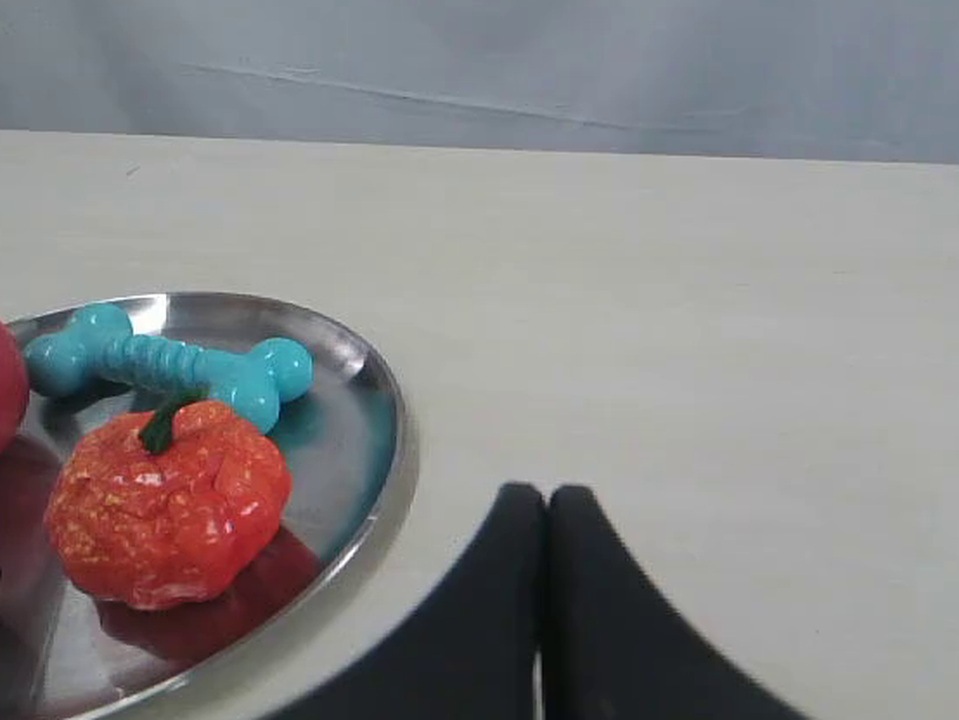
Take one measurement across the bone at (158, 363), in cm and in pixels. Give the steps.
True span ≈ 13.9 cm
Edges: (27, 341), (309, 389)
Span in the image = sqrt((309 - 27)^2 + (389 - 341)^2) = 286 px
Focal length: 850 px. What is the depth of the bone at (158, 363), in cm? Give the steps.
Distance from the camera = focal length * true span / span in the image = 850 * 13.9 / 286 = 41.3 cm
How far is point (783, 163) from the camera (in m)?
0.655
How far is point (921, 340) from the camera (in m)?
0.462
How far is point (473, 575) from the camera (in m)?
0.089
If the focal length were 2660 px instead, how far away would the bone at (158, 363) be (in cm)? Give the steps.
Distance from the camera = focal length * true span / span in the image = 2660 * 13.9 / 286 = 129.3 cm
